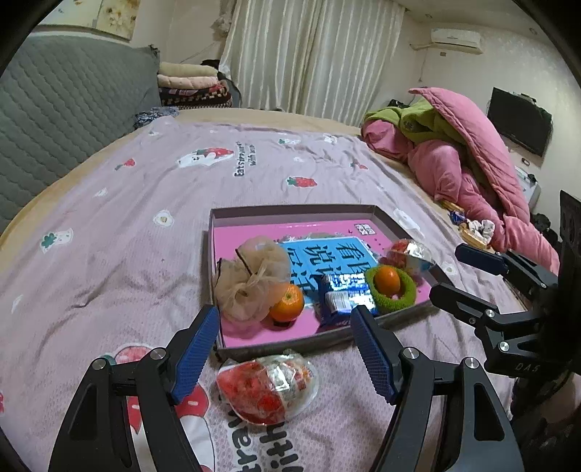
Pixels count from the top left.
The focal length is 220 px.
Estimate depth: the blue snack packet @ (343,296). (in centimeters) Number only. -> 22.1
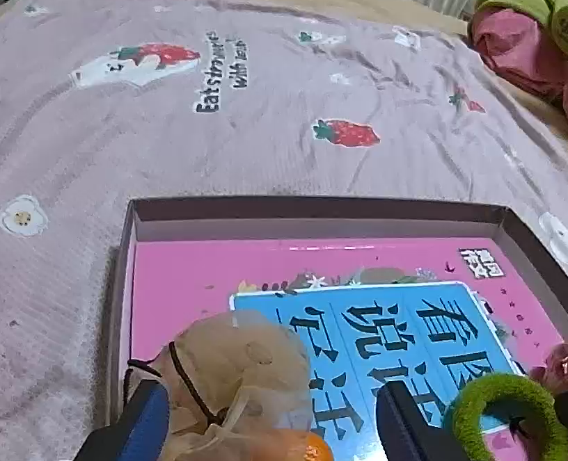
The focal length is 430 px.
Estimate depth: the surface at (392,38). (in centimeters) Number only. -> 76.8
